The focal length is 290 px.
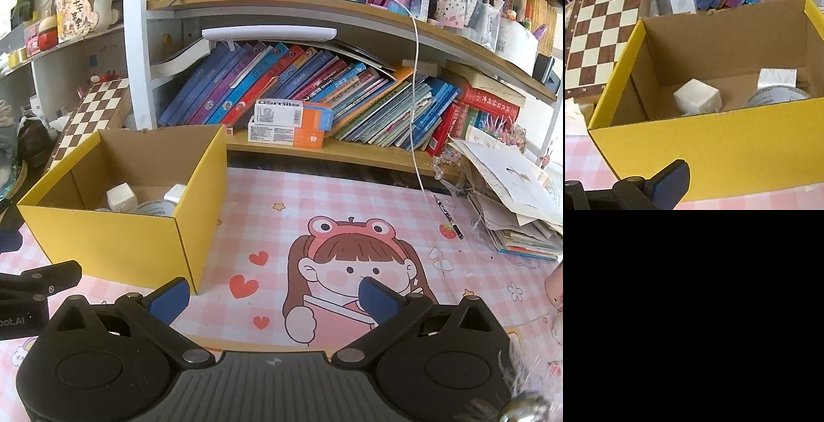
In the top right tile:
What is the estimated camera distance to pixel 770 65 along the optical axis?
42.5cm

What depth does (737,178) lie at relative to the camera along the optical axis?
26.4 cm

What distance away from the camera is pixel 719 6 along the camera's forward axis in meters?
0.54

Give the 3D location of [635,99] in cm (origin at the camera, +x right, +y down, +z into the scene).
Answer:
(-7.0, -0.6, 34.1)

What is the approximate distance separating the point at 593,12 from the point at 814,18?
362 millimetres

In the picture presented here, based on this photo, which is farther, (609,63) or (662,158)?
(609,63)

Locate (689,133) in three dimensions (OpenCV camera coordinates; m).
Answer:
(-0.004, 0.022, 0.227)

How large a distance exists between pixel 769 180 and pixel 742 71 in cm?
20.9

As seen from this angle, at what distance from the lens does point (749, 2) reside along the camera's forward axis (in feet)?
1.74

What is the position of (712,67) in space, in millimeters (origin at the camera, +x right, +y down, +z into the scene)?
(26, -56, 431)

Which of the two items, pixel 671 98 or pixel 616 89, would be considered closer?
pixel 616 89

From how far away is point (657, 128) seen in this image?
0.735 feet

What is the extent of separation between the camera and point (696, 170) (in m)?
0.26

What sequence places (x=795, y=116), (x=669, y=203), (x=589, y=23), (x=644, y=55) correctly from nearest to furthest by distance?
1. (x=669, y=203)
2. (x=795, y=116)
3. (x=644, y=55)
4. (x=589, y=23)

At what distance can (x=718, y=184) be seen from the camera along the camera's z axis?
0.27m

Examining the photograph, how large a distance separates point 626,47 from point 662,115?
0.12m

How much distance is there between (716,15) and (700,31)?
3.2 centimetres

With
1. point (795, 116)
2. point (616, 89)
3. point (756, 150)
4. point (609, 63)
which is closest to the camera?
point (795, 116)

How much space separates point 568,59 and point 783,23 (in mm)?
344

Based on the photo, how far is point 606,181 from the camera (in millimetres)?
337

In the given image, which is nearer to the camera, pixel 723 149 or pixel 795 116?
pixel 795 116

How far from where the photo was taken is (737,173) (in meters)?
0.26

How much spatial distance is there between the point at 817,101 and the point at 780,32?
0.21 meters
